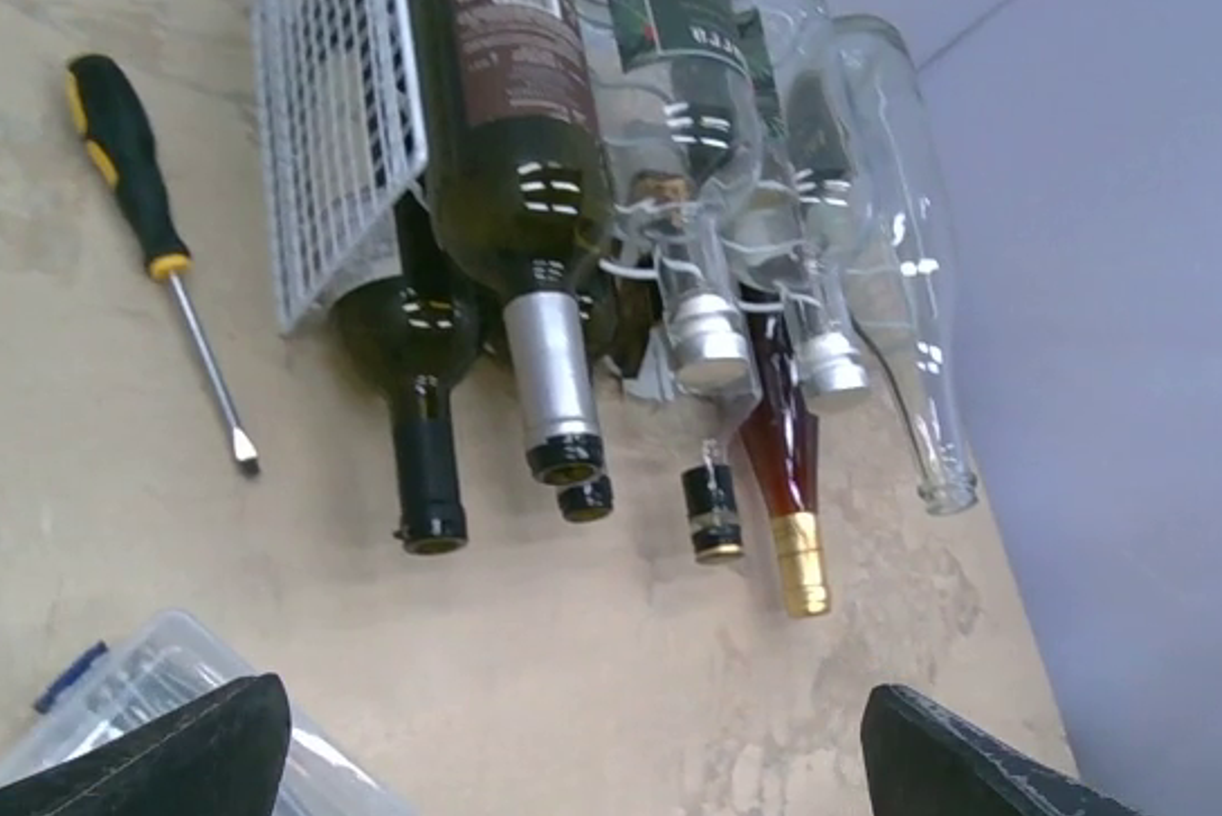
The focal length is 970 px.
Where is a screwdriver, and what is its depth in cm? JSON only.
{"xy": [108, 113], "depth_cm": 42.1}
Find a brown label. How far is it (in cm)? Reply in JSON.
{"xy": [520, 37], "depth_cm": 37.2}
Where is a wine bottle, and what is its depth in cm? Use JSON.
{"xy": [764, 430], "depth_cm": 62.1}
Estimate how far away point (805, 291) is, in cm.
49.6
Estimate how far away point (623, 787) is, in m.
0.52
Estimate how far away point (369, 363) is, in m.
0.44
